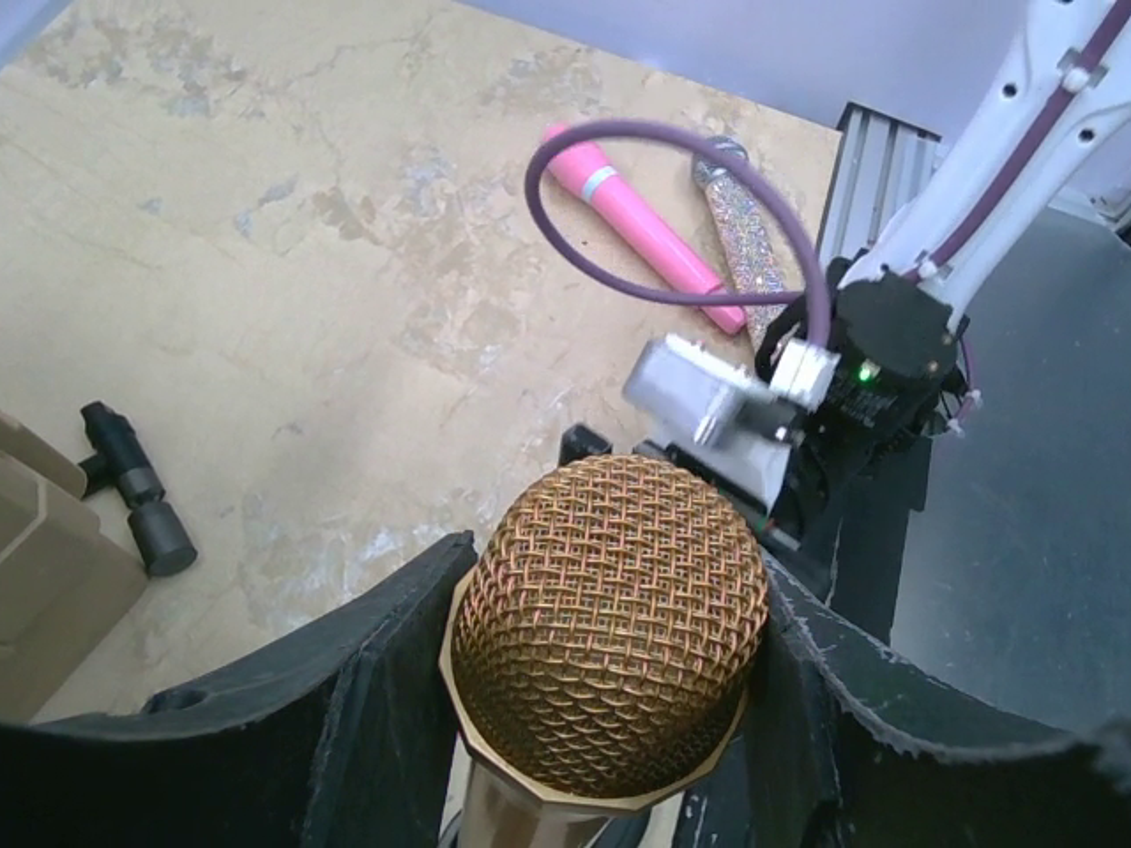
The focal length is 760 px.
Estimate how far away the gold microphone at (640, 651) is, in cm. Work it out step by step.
Actual size ≈ 4.1 cm
Edges: (442, 651), (755, 651)
Size in pixels = 755 − 442 = 313 px
Depth = focal length × actual size ÷ size in pixels = 760 × 4.1 ÷ 313 = 10.0 cm
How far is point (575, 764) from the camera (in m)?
0.104
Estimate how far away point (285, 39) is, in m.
0.693
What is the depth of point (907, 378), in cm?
30.3
